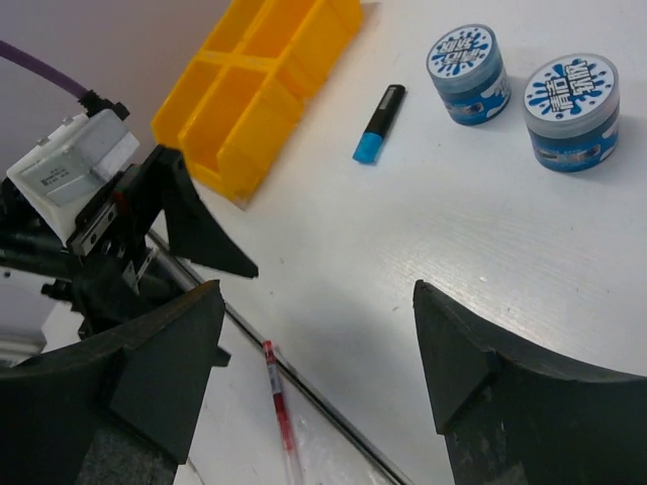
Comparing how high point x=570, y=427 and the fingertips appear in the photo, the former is lower.
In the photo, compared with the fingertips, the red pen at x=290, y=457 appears lower.
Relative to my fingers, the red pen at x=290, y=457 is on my left.
